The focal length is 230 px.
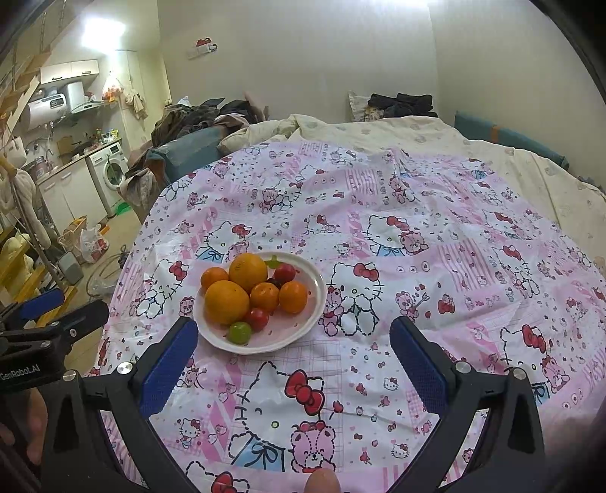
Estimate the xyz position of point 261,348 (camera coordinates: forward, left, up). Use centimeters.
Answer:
(26.1, 3.8, -11.4)

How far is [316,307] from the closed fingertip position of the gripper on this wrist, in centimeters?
18.4

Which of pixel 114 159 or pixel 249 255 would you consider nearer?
pixel 249 255

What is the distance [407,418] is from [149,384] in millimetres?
237

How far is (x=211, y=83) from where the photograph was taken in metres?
1.251

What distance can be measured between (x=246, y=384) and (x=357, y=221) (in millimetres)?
383

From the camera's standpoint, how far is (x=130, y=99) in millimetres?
1935

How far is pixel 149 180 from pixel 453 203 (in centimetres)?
102.1

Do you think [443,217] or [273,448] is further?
[443,217]

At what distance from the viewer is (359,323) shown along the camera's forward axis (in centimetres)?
29.3

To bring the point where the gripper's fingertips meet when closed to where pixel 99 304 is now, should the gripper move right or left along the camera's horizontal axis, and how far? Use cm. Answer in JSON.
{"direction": "left", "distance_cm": 13.2}

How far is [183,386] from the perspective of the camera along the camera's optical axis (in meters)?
0.234

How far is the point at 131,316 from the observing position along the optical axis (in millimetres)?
312

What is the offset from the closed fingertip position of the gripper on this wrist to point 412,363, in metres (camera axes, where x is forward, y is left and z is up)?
(-0.046, -0.050, -0.011)

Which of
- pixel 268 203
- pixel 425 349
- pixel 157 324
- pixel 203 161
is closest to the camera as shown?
pixel 425 349

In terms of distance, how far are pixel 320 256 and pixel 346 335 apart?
0.521 ft

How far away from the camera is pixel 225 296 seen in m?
0.300

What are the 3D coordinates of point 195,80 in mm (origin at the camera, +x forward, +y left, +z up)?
(1233, 707, 1228)

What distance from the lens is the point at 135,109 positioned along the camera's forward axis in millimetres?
2082

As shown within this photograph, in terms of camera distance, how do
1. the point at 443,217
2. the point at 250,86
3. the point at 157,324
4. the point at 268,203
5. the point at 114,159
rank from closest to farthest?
the point at 157,324 → the point at 443,217 → the point at 268,203 → the point at 250,86 → the point at 114,159

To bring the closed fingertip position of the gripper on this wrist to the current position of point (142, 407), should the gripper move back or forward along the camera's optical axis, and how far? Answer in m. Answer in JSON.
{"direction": "back", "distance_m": 0.075}

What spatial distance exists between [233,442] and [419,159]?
936 millimetres

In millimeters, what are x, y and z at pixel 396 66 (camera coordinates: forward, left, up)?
(1164, -745, 1344)

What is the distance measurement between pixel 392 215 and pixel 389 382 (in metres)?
0.353

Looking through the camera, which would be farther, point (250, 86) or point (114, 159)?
point (114, 159)

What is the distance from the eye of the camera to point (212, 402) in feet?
0.720

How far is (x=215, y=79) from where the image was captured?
4.052 ft
